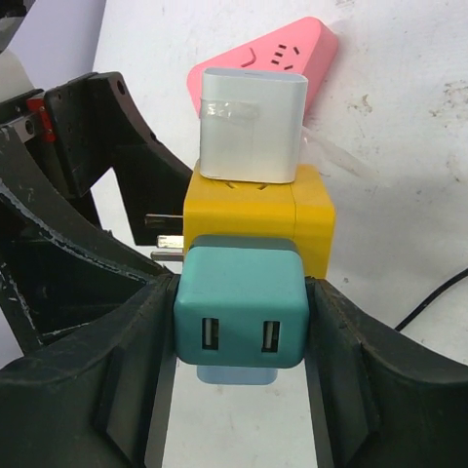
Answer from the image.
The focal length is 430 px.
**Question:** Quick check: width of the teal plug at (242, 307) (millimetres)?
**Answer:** Approx. 38 millimetres

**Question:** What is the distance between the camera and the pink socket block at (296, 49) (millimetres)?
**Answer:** Approx. 320 millimetres

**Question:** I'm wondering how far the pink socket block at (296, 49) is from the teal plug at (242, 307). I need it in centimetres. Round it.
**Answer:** Approx. 26 centimetres

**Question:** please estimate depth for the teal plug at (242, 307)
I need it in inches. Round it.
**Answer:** Approx. 5 inches

